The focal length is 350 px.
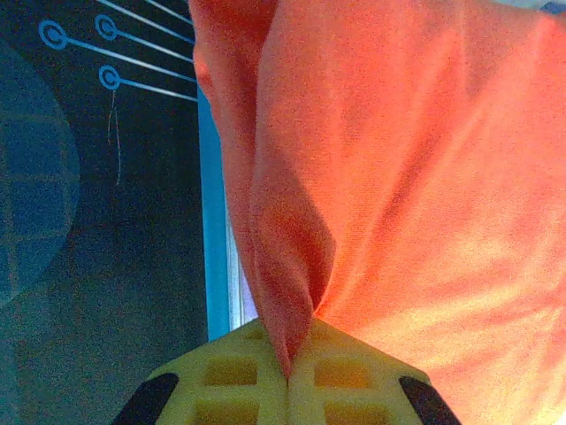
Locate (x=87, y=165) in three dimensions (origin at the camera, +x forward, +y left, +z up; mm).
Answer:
(247, 142, 34)

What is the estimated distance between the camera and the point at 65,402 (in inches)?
9.37

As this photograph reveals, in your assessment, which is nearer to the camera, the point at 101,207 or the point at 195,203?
the point at 101,207

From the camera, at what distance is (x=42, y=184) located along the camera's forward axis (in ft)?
0.726

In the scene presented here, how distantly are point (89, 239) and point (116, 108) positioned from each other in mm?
103

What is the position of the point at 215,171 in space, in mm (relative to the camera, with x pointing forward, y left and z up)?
(340, 67, 40)

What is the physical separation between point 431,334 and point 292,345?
15.3cm

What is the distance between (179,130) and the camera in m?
0.324

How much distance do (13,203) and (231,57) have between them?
18.7 cm

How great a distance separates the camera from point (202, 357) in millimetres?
69

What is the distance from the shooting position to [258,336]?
79 mm

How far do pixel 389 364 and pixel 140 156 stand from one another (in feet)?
0.892

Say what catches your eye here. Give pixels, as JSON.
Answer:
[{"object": "orange t-shirt", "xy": [398, 177]}]

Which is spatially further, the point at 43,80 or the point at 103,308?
the point at 103,308

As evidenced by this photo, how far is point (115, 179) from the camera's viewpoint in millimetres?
267

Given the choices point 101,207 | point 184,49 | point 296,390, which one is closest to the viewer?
point 296,390

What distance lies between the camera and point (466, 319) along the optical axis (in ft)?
0.668

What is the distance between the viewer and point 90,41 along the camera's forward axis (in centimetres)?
24.6
